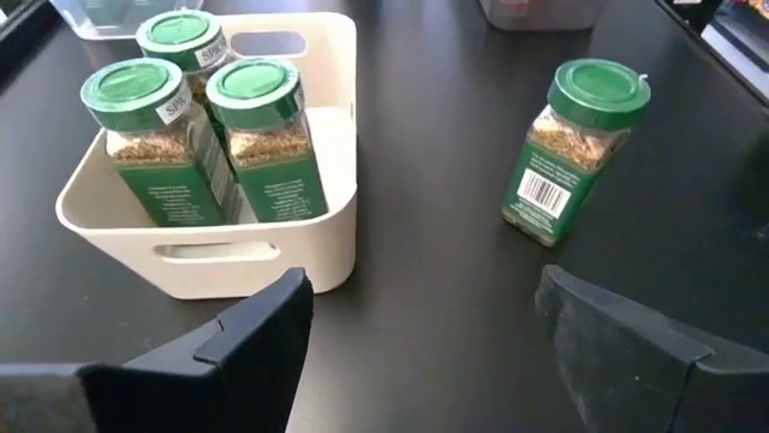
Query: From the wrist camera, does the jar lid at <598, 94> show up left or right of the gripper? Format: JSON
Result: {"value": "right"}
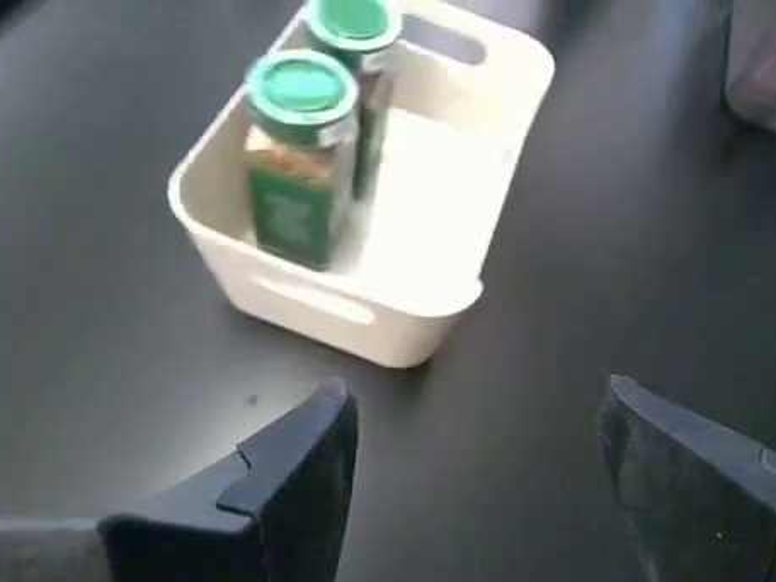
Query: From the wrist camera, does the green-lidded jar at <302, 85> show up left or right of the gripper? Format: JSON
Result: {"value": "left"}
